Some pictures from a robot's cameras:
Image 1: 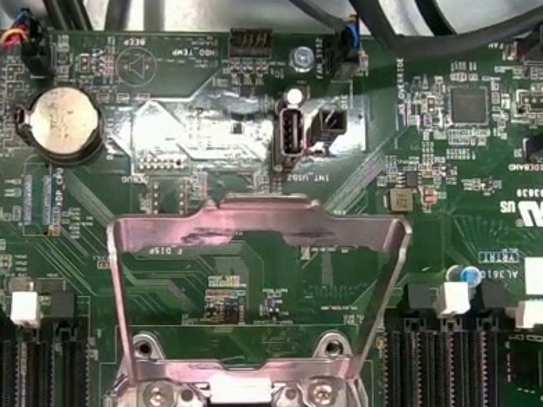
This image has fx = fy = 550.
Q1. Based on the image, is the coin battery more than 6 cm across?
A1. no

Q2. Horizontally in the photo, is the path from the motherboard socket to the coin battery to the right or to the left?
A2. left

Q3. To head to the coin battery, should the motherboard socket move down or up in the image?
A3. up

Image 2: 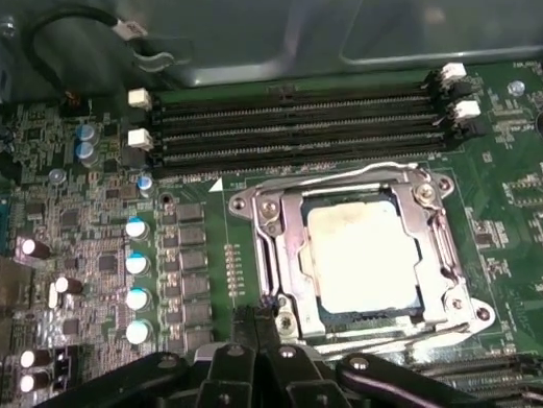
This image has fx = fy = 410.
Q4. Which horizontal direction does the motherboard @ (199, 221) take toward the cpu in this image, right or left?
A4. right

